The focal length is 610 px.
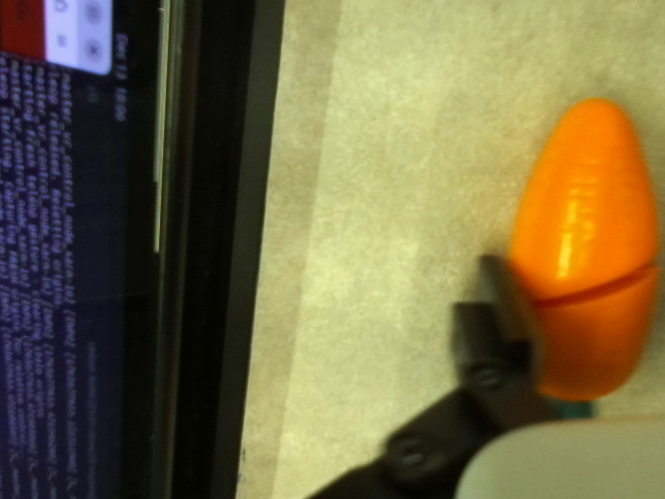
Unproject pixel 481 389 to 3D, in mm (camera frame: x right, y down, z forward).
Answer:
(27, 25, 109)

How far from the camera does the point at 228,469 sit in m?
0.178

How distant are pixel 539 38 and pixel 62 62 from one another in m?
0.102

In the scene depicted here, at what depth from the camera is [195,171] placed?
0.141 m

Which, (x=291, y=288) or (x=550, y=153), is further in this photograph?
(x=291, y=288)

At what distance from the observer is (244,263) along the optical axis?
0.155 meters

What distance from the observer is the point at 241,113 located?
0.462ft

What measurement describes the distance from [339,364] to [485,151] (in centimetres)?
6.9

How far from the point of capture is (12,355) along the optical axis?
0.154m

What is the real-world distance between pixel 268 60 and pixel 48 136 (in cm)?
4.8

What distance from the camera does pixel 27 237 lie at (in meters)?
0.141

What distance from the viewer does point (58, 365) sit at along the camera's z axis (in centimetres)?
14.9

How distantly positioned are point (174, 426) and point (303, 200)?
0.062 metres

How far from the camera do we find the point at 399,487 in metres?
0.097

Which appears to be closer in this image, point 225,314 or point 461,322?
point 461,322

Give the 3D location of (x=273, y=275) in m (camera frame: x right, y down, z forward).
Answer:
(-0.015, 0.007, 0.157)
